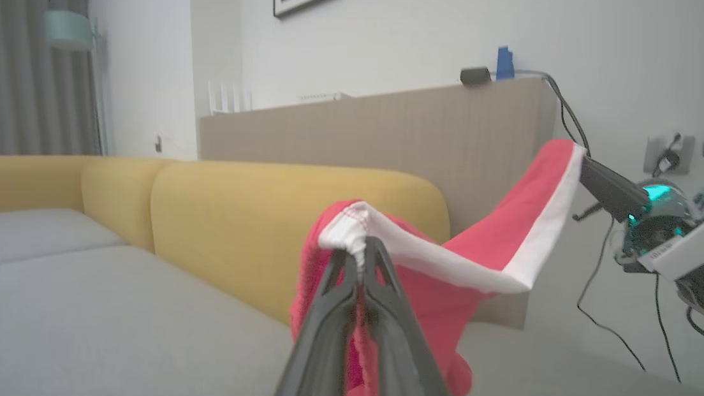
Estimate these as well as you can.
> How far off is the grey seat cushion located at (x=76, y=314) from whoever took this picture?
around 61.5 cm
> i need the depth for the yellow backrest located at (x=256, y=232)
around 78.0 cm
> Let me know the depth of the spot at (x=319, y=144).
around 107.3 cm
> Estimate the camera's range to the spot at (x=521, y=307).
around 71.6 cm
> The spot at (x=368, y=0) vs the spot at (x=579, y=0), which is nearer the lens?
the spot at (x=579, y=0)
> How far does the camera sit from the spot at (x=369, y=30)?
around 124.5 cm
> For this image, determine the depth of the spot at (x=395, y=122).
around 88.1 cm
